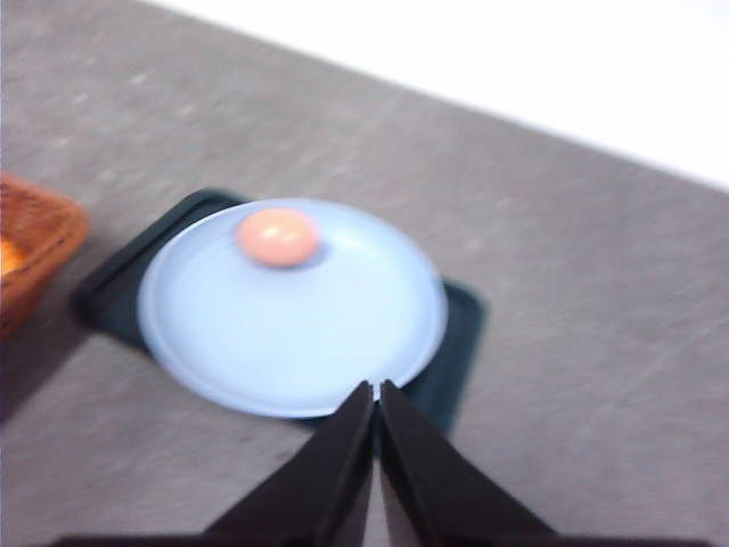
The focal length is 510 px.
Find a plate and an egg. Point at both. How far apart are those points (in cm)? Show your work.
Plate: at (264, 341), depth ≈ 34.3 cm
Egg: at (277, 236), depth ≈ 36.8 cm
Offset in the image plane ≈ 7.2 cm
Depth offset = 36.8 - 34.3 = 2.5 cm
Distance = √(offset in the image plane² + depth offset²) = √(7.2² + 2.5²) = 7.6 cm
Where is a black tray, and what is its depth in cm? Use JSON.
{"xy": [105, 299], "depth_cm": 35.0}
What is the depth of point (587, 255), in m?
0.489
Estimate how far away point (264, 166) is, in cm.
50.0
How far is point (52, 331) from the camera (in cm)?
33.0
